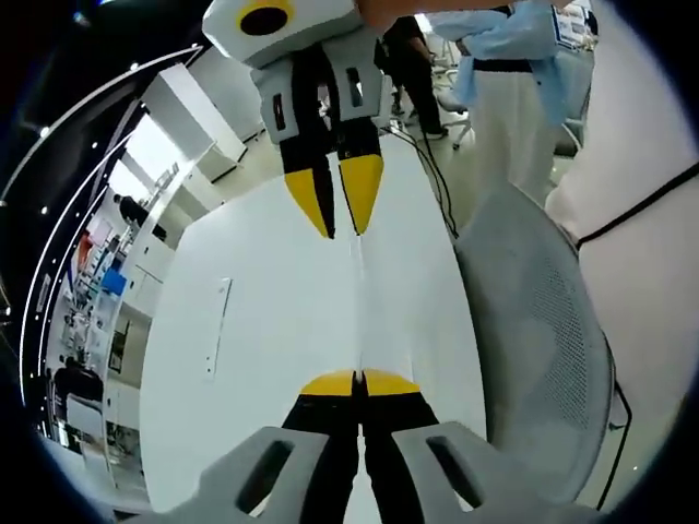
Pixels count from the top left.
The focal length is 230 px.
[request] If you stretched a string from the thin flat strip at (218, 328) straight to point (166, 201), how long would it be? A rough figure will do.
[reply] ~260 centimetres.
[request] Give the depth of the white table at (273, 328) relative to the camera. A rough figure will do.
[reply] ~45 centimetres.
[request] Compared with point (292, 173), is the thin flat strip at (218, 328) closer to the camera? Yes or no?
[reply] No.
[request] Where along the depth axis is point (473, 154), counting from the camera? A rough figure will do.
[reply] ~154 centimetres.
